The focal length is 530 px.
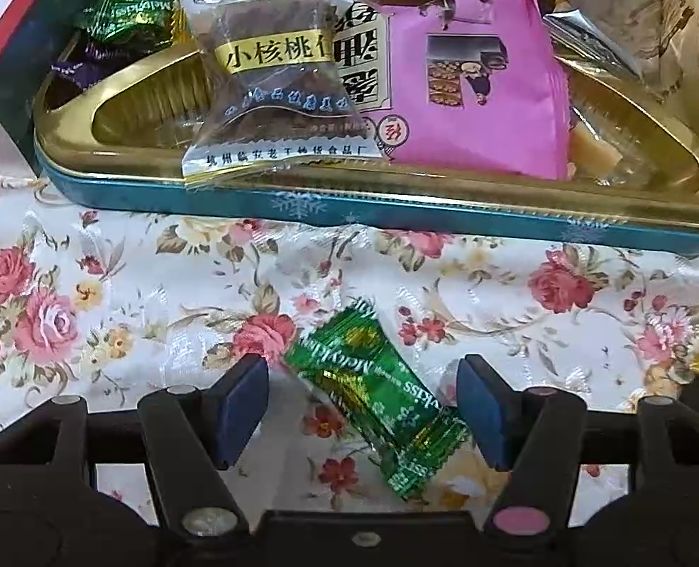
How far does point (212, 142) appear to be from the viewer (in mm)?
152

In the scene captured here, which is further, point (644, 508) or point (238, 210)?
point (238, 210)

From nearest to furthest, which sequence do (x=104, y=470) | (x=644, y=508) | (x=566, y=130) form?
(x=644, y=508)
(x=104, y=470)
(x=566, y=130)

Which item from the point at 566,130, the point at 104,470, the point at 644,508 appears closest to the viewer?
the point at 644,508

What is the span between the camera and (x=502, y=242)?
0.569 ft

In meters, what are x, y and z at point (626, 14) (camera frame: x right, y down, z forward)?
(0.122, -0.117, 0.188)

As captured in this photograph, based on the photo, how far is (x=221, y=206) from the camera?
17.3cm

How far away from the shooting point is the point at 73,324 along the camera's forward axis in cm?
16.8

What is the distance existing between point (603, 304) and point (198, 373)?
141mm

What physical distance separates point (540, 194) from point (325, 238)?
73mm

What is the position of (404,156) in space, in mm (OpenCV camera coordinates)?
(18, -41, 167)

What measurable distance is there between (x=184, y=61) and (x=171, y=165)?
0.042m

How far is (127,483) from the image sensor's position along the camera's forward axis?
146mm

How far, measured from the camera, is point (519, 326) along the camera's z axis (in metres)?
0.173

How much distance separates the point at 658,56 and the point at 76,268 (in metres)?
0.252

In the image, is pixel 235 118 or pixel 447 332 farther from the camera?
pixel 447 332

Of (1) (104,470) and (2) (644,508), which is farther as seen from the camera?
(1) (104,470)

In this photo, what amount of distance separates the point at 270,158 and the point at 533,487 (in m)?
0.123

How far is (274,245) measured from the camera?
174 millimetres

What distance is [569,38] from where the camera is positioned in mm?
172

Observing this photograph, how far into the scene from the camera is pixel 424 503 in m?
0.149

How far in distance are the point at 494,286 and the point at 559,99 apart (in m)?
0.070

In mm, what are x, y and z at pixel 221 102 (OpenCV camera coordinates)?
(-40, -56, 154)
